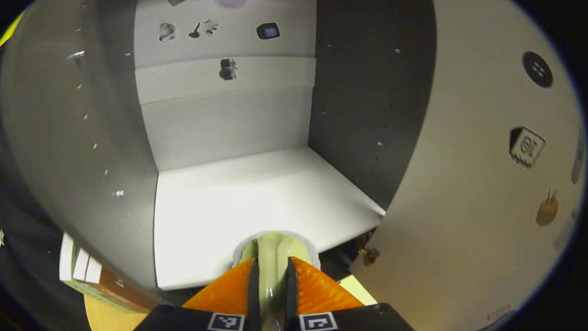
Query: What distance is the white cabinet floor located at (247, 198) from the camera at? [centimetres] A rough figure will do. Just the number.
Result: 35
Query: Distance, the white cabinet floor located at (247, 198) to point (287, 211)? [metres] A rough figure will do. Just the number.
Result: 0.07
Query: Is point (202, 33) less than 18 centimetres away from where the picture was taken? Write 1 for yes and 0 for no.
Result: 0
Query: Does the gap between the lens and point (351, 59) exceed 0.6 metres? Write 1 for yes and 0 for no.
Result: 0
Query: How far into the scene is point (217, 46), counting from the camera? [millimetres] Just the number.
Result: 333
